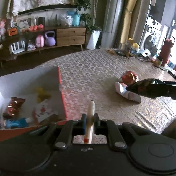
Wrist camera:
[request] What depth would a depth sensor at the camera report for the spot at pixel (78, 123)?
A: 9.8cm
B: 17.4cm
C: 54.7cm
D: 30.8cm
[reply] A
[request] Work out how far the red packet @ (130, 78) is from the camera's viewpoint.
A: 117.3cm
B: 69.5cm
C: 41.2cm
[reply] C
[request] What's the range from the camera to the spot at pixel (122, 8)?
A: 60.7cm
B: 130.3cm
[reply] B
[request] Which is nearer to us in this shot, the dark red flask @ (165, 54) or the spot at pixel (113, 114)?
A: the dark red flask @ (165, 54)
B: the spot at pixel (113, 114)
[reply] B
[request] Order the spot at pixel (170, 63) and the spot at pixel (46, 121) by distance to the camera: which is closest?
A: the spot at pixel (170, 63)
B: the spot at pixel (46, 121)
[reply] B
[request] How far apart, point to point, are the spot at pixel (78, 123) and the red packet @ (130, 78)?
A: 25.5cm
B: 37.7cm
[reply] B
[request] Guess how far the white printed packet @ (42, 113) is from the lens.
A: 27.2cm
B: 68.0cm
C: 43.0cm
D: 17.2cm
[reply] A
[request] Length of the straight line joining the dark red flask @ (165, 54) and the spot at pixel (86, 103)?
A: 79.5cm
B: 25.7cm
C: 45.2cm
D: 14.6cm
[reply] A
